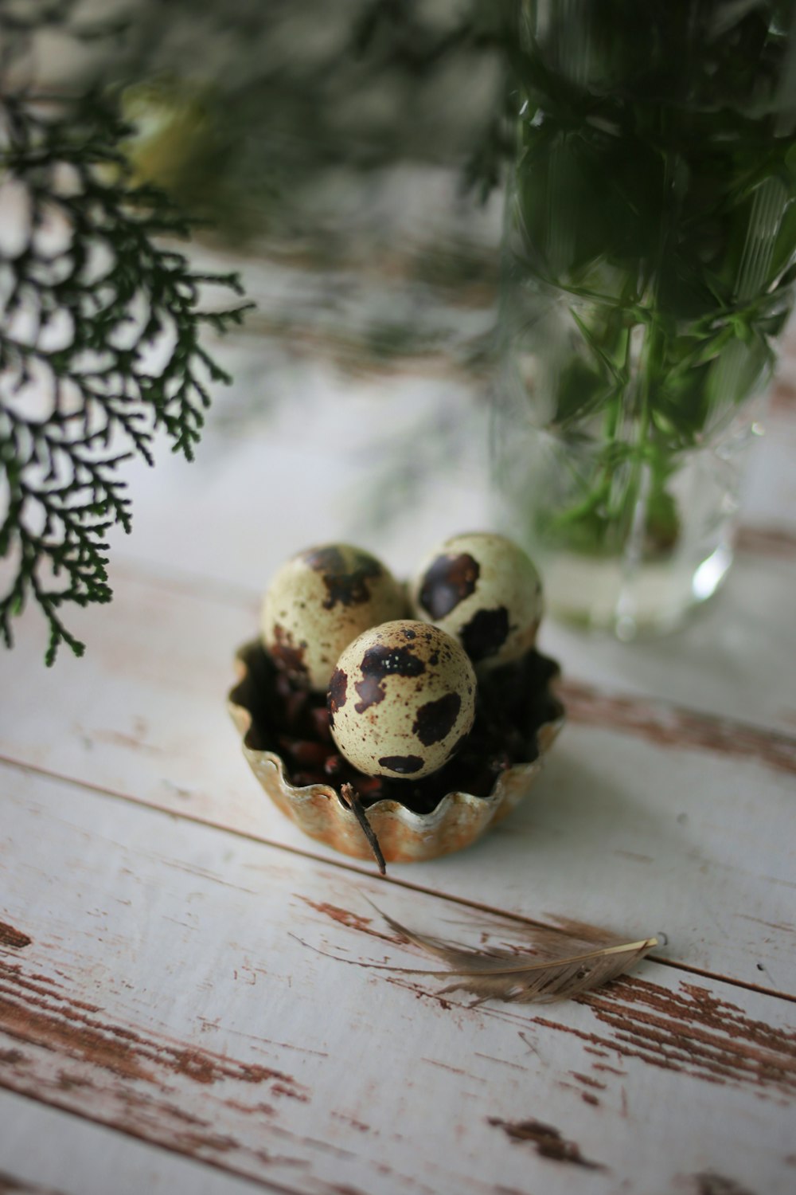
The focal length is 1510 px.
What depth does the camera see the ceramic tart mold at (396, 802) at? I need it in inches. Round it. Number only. 11
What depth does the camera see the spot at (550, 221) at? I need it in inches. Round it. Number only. 12
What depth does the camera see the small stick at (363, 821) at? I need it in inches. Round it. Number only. 11
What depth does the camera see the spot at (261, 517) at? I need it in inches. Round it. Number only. 16
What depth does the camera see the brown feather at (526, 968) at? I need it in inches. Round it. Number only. 11
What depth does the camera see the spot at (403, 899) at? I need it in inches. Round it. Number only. 12
